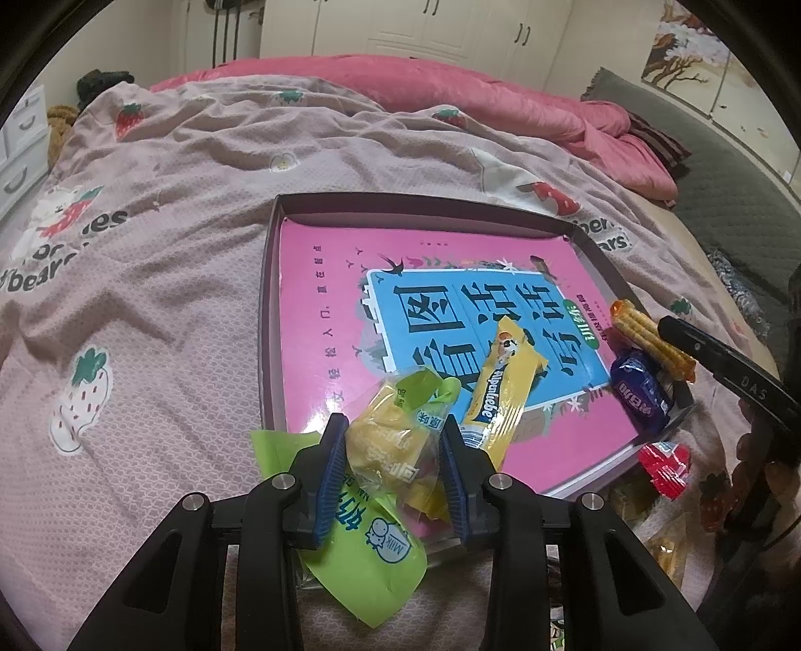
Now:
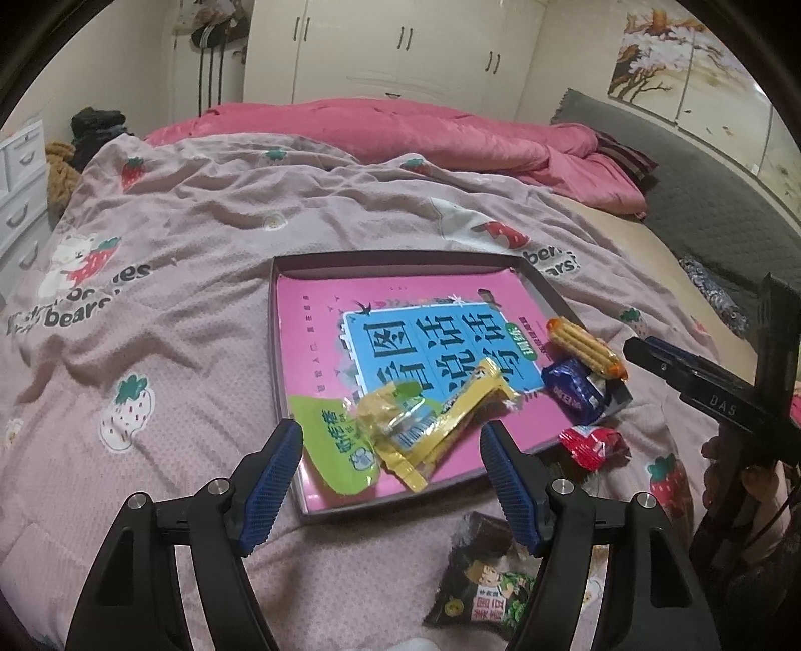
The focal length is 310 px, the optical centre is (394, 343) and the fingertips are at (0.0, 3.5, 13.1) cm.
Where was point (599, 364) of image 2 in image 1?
[670, 361]
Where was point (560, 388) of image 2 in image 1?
[629, 387]
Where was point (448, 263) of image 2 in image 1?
[495, 221]
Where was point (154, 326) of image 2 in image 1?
[117, 284]
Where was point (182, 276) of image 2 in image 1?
[163, 222]
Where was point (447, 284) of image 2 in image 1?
[495, 246]
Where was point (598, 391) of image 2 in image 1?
[667, 394]
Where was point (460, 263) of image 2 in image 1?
[509, 222]
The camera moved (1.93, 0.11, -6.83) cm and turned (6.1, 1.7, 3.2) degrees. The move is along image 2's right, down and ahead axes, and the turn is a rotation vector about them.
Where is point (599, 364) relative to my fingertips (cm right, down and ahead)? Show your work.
Same point in image 1: (670, 361)
Lens distortion: too large to triangulate
Estimated depth ≈ 23.7 cm
Right of the camera ≈ 18.8 cm
Down from the camera ≈ 2.0 cm
From the fingertips = (right, down, depth) - fingertips = (18.8, 2.0, 23.7) - (0.0, 3.5, 13.1) = (18.8, -1.5, 10.6) cm
Would closing now pinch that exact spot? no
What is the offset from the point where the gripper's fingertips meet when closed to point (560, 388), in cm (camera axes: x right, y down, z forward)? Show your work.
Same point in image 1: (629, 387)
Lens distortion: too large to triangulate
Estimated depth ≈ 24.3 cm
Right of the camera ≈ 14.7 cm
Down from the camera ≈ 4.0 cm
From the fingertips = (right, down, depth) - fingertips = (14.7, 4.0, 24.3) - (0.0, 3.5, 13.1) = (14.7, 0.5, 11.2) cm
Would closing now pinch that exact spot? no
